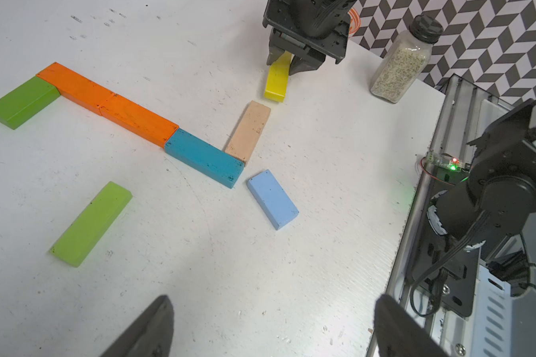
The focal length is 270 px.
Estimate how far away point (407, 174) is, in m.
0.36
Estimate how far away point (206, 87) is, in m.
0.38
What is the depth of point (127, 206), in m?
0.27
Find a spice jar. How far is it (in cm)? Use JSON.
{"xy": [401, 64], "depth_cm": 37.8}
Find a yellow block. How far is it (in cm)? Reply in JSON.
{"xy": [277, 81], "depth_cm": 38.7}
